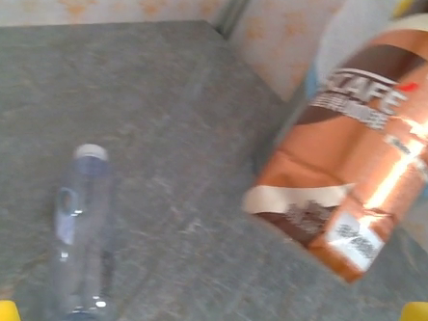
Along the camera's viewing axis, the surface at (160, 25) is 697 mm out.
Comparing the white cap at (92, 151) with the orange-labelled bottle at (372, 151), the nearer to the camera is the orange-labelled bottle.
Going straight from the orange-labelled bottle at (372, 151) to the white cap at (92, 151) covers 304 mm.
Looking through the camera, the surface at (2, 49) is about 481 mm away.
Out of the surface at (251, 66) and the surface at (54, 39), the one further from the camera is the surface at (251, 66).
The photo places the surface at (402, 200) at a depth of 146 mm.
